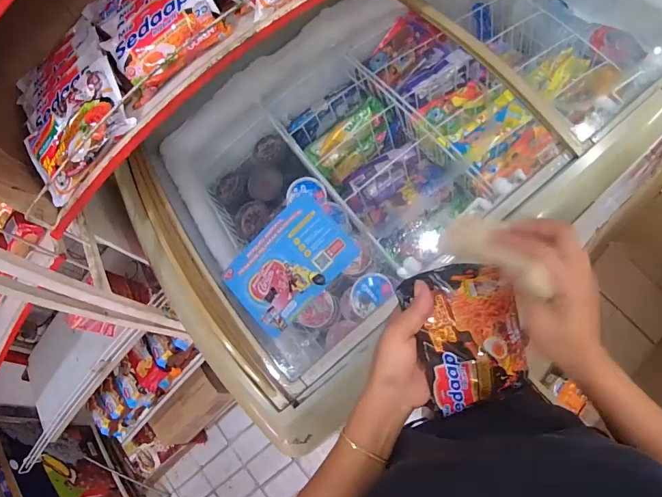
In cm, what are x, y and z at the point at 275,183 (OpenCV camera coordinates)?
(-11.7, -13.0, 85.2)

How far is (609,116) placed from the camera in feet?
1.725

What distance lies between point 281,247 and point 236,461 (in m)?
1.247

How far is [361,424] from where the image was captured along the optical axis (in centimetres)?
34.3

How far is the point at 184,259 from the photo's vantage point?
595 mm

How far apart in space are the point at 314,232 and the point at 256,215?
325 millimetres

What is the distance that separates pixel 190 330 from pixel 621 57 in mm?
924

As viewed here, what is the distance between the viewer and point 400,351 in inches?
13.36

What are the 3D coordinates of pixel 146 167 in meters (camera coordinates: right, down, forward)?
(-0.330, -0.139, 0.674)

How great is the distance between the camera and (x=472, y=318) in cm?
35.0

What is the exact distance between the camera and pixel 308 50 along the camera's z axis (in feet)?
2.601

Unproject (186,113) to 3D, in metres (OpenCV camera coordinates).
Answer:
(-0.303, -0.264, 0.779)

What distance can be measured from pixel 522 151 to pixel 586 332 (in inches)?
20.22

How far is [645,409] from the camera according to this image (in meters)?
0.255

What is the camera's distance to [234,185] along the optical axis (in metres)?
0.906

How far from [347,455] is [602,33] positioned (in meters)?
0.910

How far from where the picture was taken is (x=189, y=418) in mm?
1274
